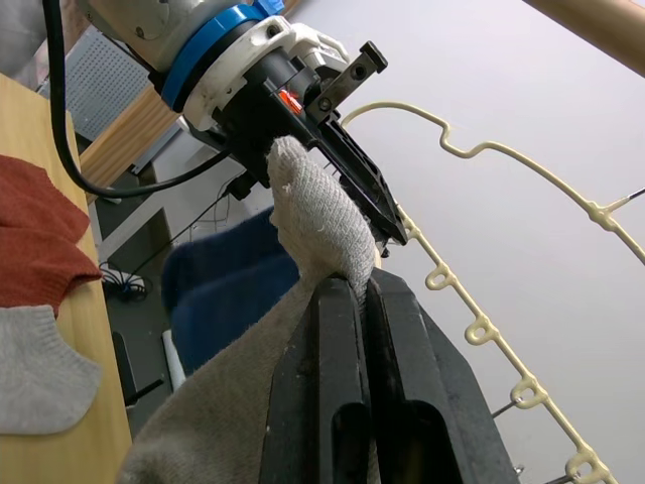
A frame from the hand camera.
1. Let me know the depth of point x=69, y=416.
Maybe 25.8 centimetres.
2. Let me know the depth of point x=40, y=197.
Maybe 36.8 centimetres.
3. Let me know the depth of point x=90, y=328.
Maybe 32.2 centimetres.
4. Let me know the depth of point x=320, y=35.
Maybe 19.0 centimetres.
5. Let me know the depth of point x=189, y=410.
Maybe 10.2 centimetres.
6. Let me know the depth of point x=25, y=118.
Maybe 42.9 centimetres.
